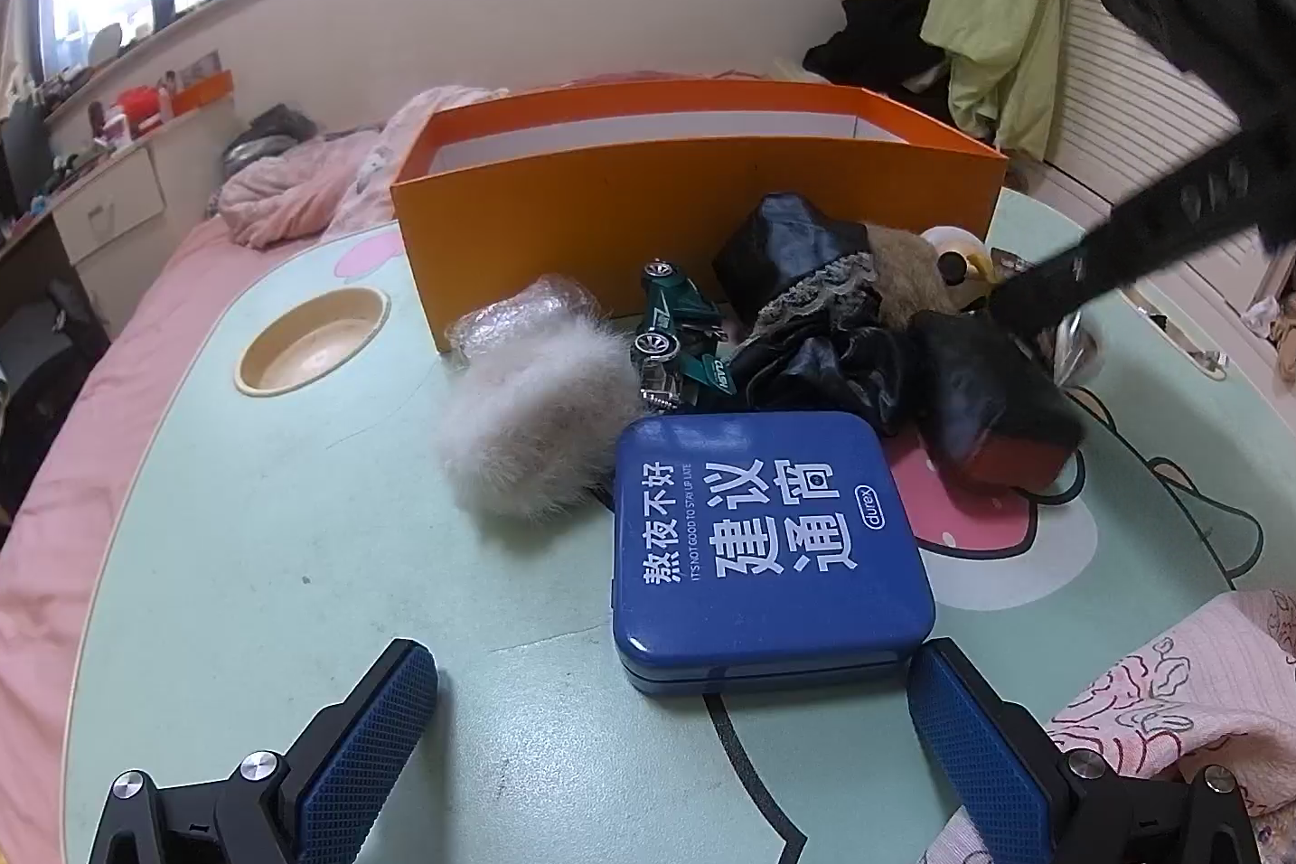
> Is a finger opening of 10 centimetres too small for the white fur puff at x=540, y=411? Yes or no?
no
> To reach the white fur puff at x=540, y=411, which vertical direction in the picture must the orange box at x=590, y=183 travel?
down
